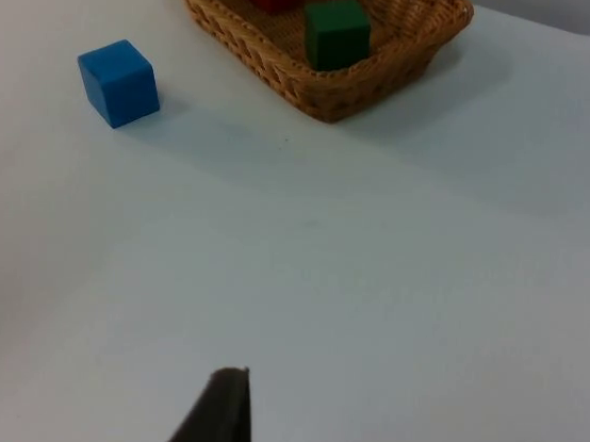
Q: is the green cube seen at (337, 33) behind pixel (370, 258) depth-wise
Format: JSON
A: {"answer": true}
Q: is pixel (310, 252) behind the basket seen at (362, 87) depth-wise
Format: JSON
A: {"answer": false}
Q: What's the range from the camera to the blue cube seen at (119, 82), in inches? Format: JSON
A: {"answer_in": 22.0}
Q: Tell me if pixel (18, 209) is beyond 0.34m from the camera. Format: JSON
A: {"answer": true}
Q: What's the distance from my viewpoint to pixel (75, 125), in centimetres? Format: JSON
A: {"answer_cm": 58.7}
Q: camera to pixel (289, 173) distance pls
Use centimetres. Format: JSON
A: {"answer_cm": 55.2}
